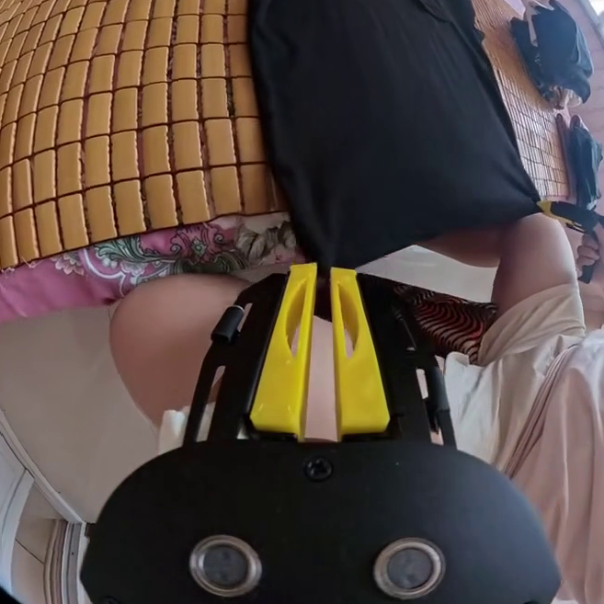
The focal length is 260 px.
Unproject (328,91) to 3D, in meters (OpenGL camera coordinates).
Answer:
(0.022, 0.212, -0.205)

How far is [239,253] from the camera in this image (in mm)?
236

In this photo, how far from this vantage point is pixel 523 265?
0.407 metres

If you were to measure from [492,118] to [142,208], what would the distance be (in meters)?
0.543

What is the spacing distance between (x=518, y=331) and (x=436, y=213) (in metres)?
0.267

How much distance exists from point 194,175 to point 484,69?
1.837ft

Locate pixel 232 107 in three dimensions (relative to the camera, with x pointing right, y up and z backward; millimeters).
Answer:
(-66, 166, -180)

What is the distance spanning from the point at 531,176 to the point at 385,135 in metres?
0.470

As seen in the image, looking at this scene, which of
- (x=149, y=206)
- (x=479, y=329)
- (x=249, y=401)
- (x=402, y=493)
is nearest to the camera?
(x=402, y=493)

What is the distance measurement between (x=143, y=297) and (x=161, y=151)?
0.401 ft

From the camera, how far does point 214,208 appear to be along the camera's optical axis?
7.73 inches

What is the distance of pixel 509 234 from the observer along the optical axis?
1.580 ft

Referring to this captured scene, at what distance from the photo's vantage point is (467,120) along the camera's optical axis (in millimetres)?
278

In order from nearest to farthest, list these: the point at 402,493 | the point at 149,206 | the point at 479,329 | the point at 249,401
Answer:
the point at 402,493, the point at 249,401, the point at 149,206, the point at 479,329

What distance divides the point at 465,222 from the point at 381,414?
39.3cm

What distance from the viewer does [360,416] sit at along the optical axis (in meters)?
0.065

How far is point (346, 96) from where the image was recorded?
0.212m

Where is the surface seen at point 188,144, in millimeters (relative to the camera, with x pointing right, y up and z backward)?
(-96, 124, -176)

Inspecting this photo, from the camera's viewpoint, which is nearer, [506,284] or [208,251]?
[208,251]

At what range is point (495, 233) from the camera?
1.710 ft

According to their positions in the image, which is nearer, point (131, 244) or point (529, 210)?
point (131, 244)

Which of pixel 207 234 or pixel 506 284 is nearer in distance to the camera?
pixel 207 234

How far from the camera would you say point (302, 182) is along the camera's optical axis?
0.704 feet
